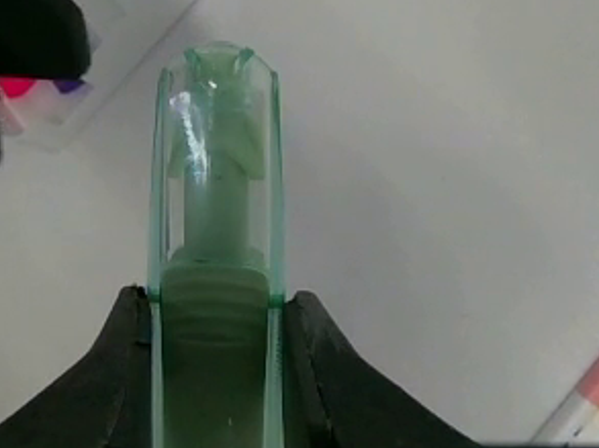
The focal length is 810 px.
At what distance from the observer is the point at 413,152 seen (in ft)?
1.300

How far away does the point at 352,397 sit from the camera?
9.4cm

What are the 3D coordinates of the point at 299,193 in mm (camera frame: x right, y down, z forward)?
(-1, -16, 412)

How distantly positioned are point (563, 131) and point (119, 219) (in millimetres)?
234

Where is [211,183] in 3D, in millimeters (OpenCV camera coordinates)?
(-15, -7, 134)

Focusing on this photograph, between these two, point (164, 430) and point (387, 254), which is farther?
point (387, 254)

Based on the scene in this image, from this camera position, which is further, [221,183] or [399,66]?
[399,66]

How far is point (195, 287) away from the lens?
0.450 feet

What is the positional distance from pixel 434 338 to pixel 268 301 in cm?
25.4

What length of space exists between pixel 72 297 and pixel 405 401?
378mm

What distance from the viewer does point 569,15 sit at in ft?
1.252

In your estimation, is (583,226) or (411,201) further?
(411,201)

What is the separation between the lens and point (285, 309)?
0.437 feet

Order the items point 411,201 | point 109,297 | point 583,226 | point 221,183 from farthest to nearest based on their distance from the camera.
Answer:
point 109,297 > point 411,201 > point 583,226 > point 221,183

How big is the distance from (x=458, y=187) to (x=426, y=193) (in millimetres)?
16

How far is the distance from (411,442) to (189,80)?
0.234 ft

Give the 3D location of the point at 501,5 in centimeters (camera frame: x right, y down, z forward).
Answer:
(9.7, -10.6, 39.2)

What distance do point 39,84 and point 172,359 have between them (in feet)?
1.212

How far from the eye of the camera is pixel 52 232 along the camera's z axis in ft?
1.495

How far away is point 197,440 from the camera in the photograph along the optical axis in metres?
0.143

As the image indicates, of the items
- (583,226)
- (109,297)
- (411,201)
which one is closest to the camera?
(583,226)

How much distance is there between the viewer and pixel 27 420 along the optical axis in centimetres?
8.7

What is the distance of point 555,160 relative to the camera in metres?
0.376
